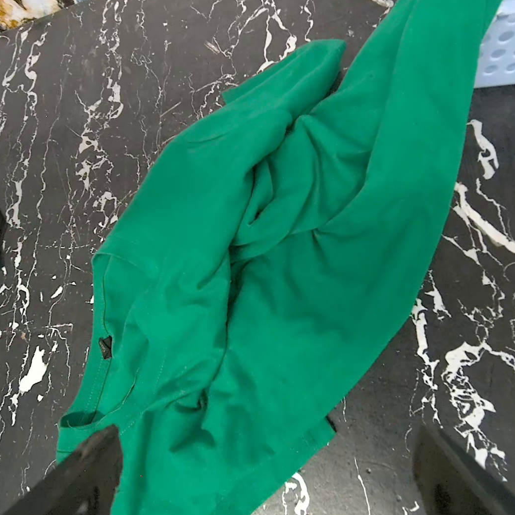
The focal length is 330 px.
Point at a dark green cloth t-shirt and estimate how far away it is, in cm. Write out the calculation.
Location: (264, 255)
Opposite edges: (160, 156), (408, 312)
Span in the image = sqrt((408 - 160)^2 + (312 - 156)^2) = 293 px
True span: about 25.5 cm
Depth = focal length * true span / span in the image = 330 * 25.5 / 293 = 28.7 cm
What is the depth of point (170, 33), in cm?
41.7
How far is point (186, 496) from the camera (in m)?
0.246
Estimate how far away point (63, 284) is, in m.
0.352
